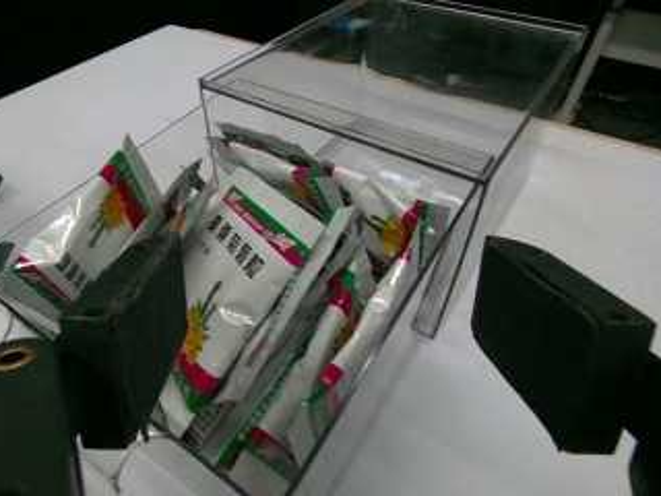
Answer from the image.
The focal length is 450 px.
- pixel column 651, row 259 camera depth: 12.2 inches
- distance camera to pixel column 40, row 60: 41.8 inches
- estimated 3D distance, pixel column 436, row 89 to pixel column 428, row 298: 7.9 inches
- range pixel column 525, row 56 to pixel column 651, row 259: 6.2 inches
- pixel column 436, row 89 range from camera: 14.3 inches
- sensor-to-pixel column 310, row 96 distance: 13.1 inches
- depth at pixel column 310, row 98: 13.2 inches
